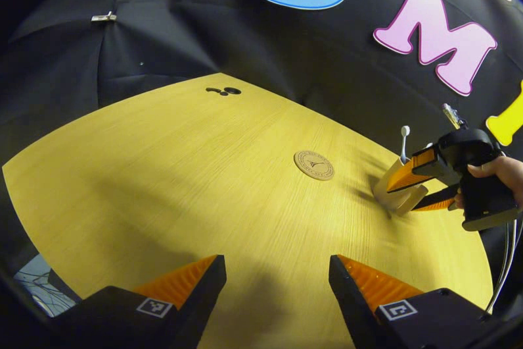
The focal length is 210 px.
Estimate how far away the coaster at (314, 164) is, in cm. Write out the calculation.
Actual span ~ 9.6 cm
Edges: (293, 154), (334, 175)
Span in pixels = sqrt((334 - 293)**2 + (175 - 154)**2) = 46 px
Depth = focal length * actual span / span in pixels = 210 * 9.6 / 46 = 43.8 cm
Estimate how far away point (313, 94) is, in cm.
63.8
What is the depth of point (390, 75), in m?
0.499
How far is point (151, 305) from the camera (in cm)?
6.3
